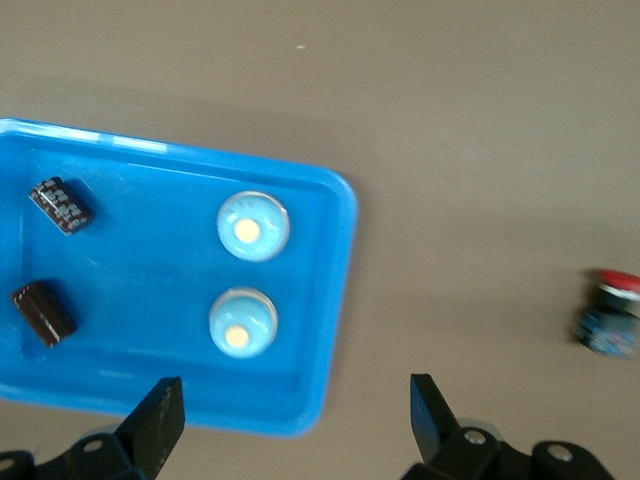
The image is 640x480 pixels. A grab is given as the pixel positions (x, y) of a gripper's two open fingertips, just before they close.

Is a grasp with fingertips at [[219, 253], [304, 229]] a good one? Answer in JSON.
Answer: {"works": true}

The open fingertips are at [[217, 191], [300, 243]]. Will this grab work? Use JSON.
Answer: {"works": true}

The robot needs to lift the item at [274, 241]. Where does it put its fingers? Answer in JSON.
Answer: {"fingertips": [[223, 188], [286, 257]]}

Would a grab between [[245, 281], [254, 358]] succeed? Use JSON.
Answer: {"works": true}

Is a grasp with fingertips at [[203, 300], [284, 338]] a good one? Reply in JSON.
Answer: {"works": true}

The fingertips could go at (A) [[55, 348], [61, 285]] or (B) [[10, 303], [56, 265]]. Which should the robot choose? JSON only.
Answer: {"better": "B", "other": "slips"}

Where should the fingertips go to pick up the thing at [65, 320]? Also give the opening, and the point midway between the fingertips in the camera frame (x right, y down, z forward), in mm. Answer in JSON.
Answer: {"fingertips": [[10, 312], [99, 316]], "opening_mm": 86, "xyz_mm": [-260, 71, 373]}

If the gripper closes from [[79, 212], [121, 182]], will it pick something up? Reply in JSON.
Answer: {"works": false, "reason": "finger_hits_object"}

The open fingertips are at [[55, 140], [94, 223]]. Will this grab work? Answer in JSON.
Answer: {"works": false, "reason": "blocked"}

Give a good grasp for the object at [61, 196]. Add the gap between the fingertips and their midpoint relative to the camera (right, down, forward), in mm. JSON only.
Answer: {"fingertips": [[44, 162], [96, 246]], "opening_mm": 87, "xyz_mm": [-232, -33, 354]}

